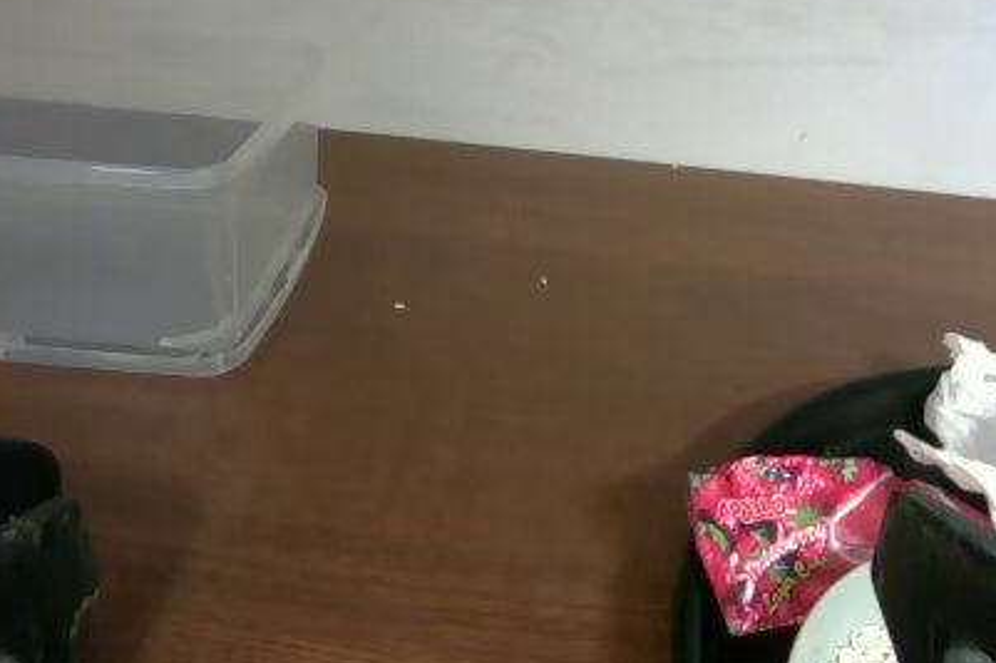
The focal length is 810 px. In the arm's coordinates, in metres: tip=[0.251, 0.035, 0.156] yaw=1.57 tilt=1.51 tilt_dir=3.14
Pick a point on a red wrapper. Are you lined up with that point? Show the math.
Red wrapper: pixel (791, 510)
Spot straight below the gripper: below the picture
Gap right in the picture ≈ 0.121 m
Gap up in the picture ≈ 0.147 m
Picture right, in the arm's axes = (cos(yaw), sin(yaw)) = (cos(1.57), sin(1.57)) = (0.001, 1.000)
Picture up, in the arm's axes = (-sin(yaw), cos(yaw)) = (-1.000, 0.001)
Move = gap right × picture right + gap up × picture up = 0.121 × (0.001, 1.000) + 0.147 × (-1.000, 0.001) = (-0.147, 0.121) m
Target = tip + move = (0.251, 0.035) + (-0.147, 0.121) = (0.104, 0.156) m
Length of the move = √((-0.147)² + 0.121²) = 0.190 m
Lined up (within 0.02 m)? 0.190 ≥ 0.02, so no
